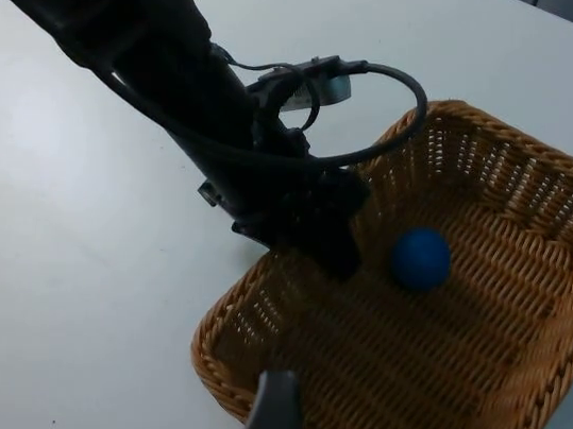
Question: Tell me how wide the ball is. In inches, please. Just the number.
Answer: 1.6

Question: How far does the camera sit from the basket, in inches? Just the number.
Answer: 15.8

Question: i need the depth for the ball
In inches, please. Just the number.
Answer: 17.8

